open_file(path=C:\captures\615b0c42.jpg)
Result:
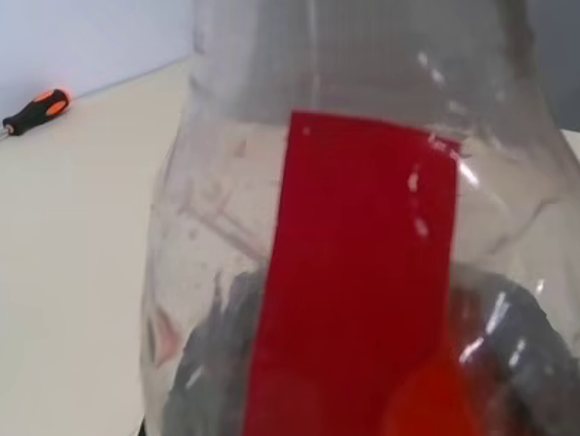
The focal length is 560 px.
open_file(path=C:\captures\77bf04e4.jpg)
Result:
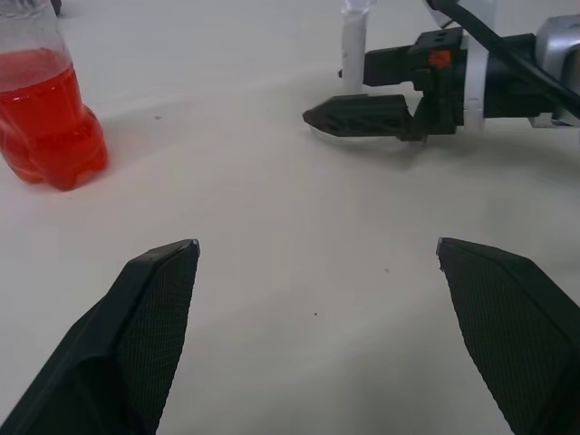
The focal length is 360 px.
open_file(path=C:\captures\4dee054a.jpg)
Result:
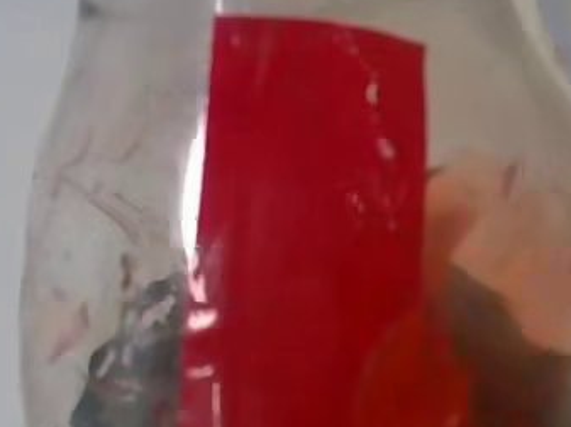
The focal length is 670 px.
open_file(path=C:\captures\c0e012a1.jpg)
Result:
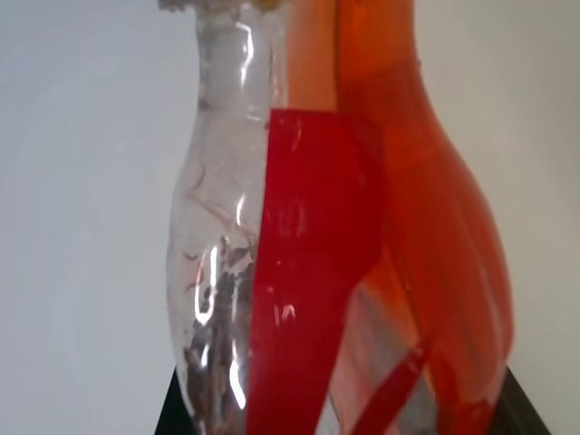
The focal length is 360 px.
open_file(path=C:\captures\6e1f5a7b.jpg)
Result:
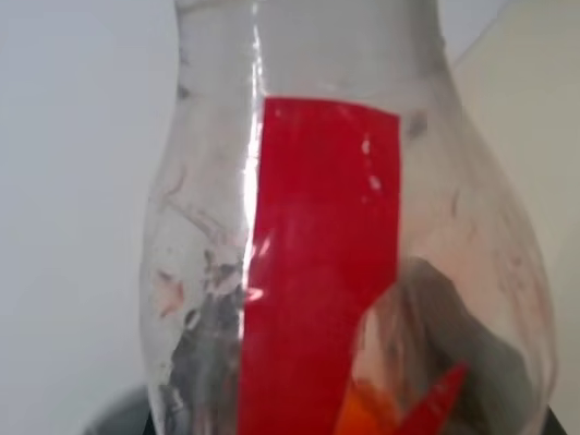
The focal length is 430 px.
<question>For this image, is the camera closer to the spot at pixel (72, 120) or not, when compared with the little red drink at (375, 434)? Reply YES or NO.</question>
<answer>NO</answer>
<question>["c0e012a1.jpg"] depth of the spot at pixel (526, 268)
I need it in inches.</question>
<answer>About 12.1 in.</answer>
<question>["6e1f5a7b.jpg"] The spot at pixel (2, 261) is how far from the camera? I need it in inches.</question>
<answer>Approximately 15.1 in.</answer>
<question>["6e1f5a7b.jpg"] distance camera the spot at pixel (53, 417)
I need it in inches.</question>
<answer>The camera is 16.2 in from the spot at pixel (53, 417).</answer>
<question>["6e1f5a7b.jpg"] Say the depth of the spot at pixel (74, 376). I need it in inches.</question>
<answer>Approximately 16.5 in.</answer>
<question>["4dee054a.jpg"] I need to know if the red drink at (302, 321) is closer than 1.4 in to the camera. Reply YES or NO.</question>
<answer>NO</answer>
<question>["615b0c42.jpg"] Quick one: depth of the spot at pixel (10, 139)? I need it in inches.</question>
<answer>Close to 21.8 in.</answer>
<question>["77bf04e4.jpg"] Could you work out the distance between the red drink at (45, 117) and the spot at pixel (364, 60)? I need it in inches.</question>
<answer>Approximately 8.2 in.</answer>
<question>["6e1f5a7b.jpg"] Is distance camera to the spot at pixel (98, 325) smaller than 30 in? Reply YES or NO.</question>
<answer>YES</answer>
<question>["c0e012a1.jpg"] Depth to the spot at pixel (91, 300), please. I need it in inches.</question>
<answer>Its depth is about 13.0 in.</answer>
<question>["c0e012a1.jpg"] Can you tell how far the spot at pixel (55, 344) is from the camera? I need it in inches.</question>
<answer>It's 12.9 in away.</answer>
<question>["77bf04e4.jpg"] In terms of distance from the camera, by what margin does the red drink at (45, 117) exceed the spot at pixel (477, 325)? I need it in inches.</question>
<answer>It's 4.5 in deeper.</answer>
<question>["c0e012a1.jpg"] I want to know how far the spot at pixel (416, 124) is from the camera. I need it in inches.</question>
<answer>8.6 in or so.</answer>
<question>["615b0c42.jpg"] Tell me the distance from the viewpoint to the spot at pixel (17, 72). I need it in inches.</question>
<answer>About 23.0 in from the camera.</answer>
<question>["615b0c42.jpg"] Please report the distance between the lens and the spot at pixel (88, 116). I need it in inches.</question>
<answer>Estimated at 23.7 in.</answer>
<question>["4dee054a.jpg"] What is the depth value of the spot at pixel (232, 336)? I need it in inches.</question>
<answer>About 3.0 in.</answer>
